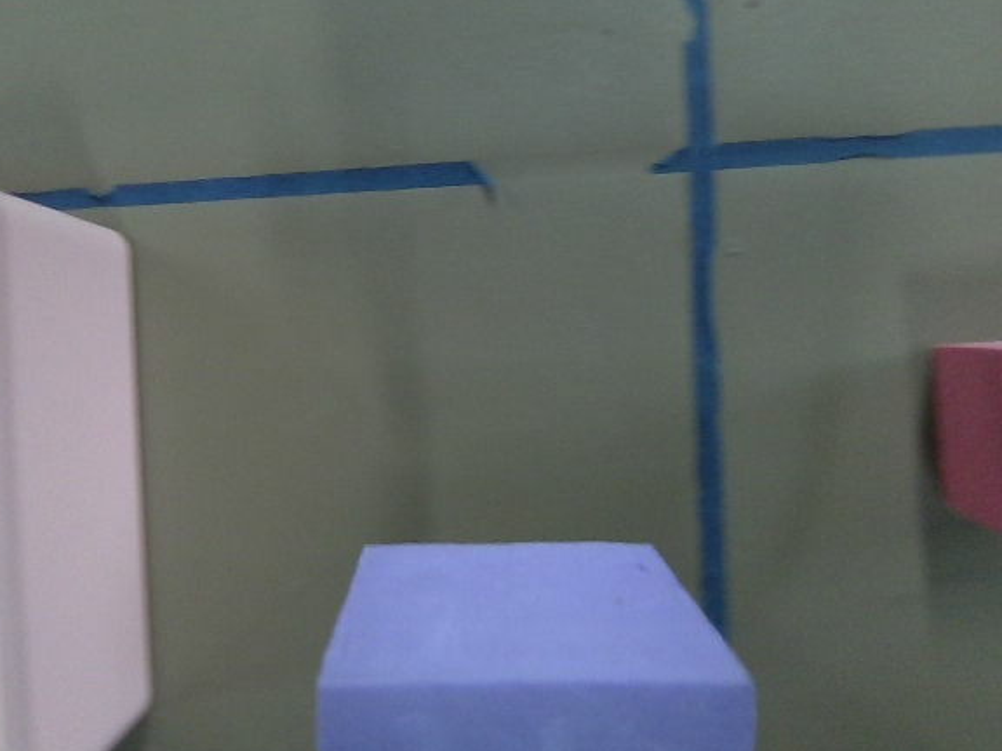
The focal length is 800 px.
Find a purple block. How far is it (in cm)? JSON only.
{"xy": [533, 659], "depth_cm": 13.0}
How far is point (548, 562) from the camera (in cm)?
16.6
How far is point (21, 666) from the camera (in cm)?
28.2
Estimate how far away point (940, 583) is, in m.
0.302
